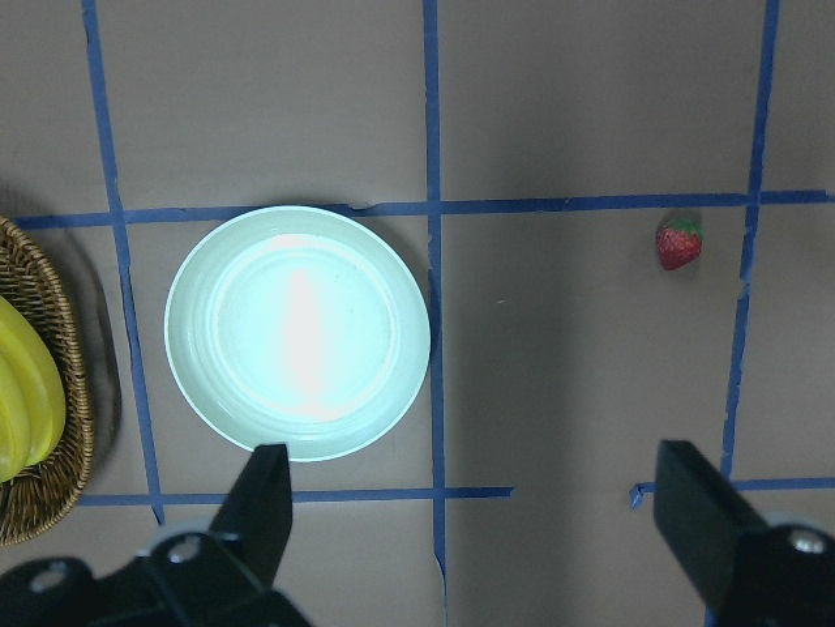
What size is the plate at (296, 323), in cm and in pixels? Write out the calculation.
Physical size ≈ 19.6 cm
Edges: (165, 333), (428, 333)
Size in pixels = 428 - 165 = 263 px
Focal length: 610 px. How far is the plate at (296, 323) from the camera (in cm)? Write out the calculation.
Depth = focal length * physical size / size in pixels = 610 * 19.6 / 263 = 45.5 cm
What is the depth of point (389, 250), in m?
0.439
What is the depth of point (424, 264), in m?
0.465
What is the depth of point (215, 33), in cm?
42.8
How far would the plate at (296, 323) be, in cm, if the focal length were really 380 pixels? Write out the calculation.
Depth = focal length * physical size / size in pixels = 380 * 19.6 / 263 = 28.3 cm
